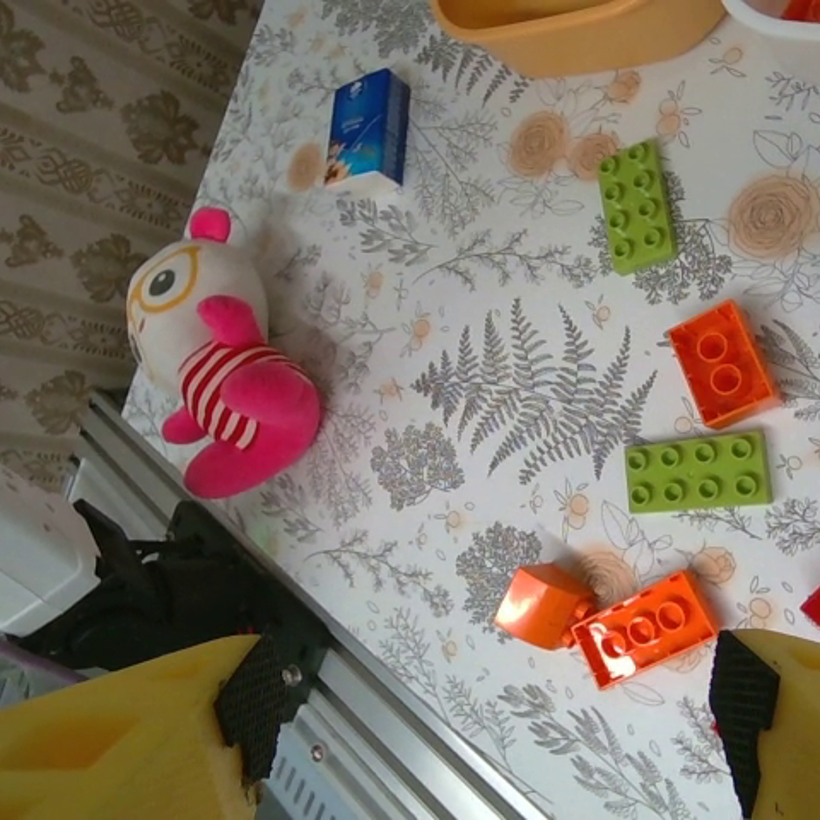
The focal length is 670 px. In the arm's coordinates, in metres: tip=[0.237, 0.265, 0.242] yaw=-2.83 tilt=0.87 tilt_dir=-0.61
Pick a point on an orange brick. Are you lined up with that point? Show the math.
Orange brick: at (658, 624)
Where the gripper would land if it went straight down: (812, 587)
Error right in the image ≈ -0.065 m
Error up in the image ≈ -0.016 m
Image right, in the arm's axes = (cos(yaw), sin(yaw)) = (cos(-2.83), sin(-2.83)) = (-0.952, -0.307)
Image up, in the arm's axes = (-sin(yaw), cos(yaw)) = (0.307, -0.952)
Move = error right × image right + error up × image up = -0.065 × (-0.952, -0.307) + (-0.016) × (0.307, -0.952) = (0.057, 0.035) m
Target = tip + move = (0.237, 0.265) + (0.057, 0.035) = (0.294, 0.300) m
Distance to move = √(0.057² + 0.035²) = 0.067 m
Lined up (within 0.02 m)? 0.067 ≥ 0.02, so no
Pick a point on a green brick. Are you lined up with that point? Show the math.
Green brick: at (714, 470)
Where the gripper would land if it went straight down: (812, 587)
Error right in the image ≈ -0.033 m
Error up in the image ≈ 0.051 m
Image right, in the arm's axes = (cos(yaw), sin(yaw)) = (cos(-2.83), sin(-2.83)) = (-0.952, -0.307)
Image up, in the arm's axes = (-sin(yaw), cos(yaw)) = (0.307, -0.952)
Move = error right × image right + error up × image up = -0.033 × (-0.952, -0.307) + 0.051 × (0.307, -0.952) = (0.047, -0.038) m
Target = tip + move = (0.237, 0.265) + (0.047, -0.038) = (0.284, 0.227) m
Distance to move = √(0.047² + (-0.038)²) = 0.060 m
Lined up (within 0.02 m)? 0.060 ≥ 0.02, so no
